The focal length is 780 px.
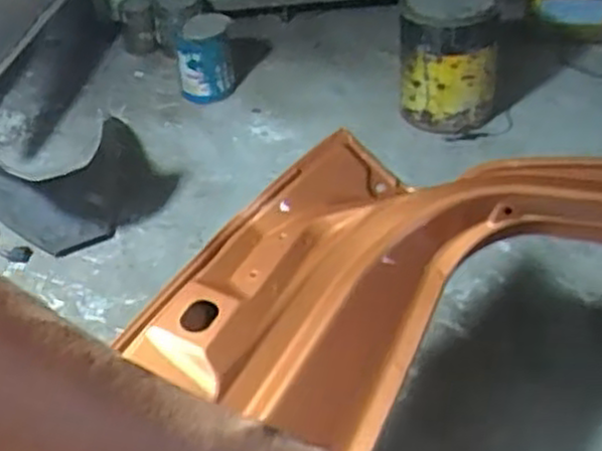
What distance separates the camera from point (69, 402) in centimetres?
28.9

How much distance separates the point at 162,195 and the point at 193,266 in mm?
553

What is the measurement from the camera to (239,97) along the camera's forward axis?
145.8 cm

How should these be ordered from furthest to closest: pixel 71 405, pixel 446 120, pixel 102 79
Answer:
pixel 102 79 > pixel 446 120 > pixel 71 405

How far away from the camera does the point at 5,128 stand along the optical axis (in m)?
1.453

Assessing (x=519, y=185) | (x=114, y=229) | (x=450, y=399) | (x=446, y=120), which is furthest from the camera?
(x=446, y=120)

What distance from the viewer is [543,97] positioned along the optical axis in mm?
1431

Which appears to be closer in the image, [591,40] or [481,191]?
[481,191]

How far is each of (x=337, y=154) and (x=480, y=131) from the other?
0.592 m

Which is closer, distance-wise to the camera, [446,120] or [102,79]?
[446,120]

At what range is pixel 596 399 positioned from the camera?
37.45 inches

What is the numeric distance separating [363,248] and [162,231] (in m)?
0.516

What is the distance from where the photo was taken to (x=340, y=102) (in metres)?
1.448

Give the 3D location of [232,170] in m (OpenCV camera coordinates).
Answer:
(-0.115, -0.091, 1.306)

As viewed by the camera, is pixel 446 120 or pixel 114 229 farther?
pixel 446 120

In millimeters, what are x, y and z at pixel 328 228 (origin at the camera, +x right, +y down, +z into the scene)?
(28, 2, 782)

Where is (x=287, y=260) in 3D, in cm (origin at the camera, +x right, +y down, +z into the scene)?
(-1.3, 3.4, 76.2)

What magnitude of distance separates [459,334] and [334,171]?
328mm

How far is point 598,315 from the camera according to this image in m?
1.037

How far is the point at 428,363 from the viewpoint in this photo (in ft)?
3.323

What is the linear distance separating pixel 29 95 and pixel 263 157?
48.1 centimetres

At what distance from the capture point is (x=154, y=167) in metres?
1.357

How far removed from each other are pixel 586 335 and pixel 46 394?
845mm
